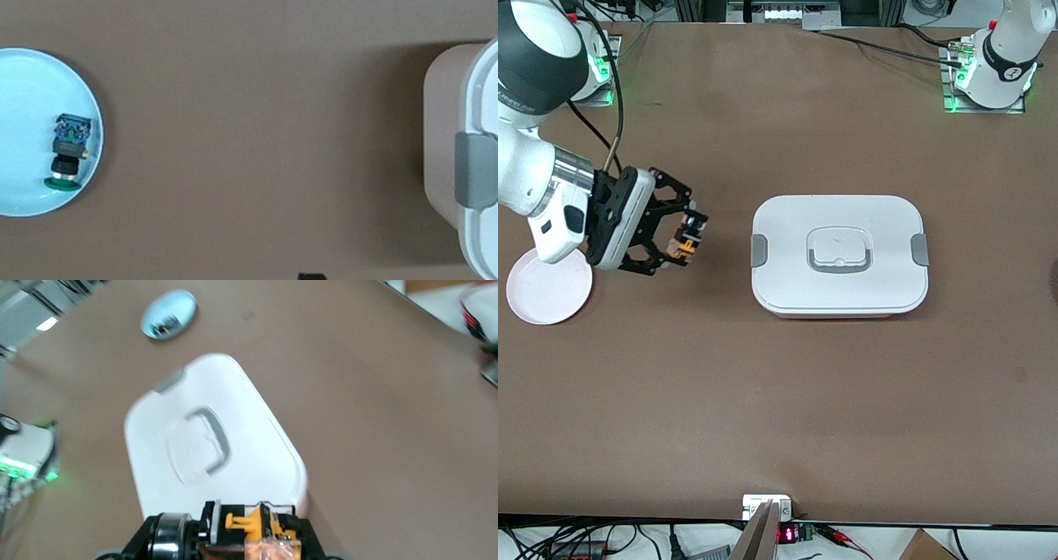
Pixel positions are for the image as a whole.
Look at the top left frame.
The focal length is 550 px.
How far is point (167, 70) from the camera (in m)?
0.602
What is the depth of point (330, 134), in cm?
61.1
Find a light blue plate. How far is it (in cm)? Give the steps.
Pixel: (18, 127)
Endpoints: (17, 49), (17, 216)
Size in pixels = 216 − 49 = 167 px
Physical size ≈ 18.4 cm
Distance = focal length × physical size / size in pixels = 550 × 18.4 / 167 = 60.6 cm
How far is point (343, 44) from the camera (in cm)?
60.0
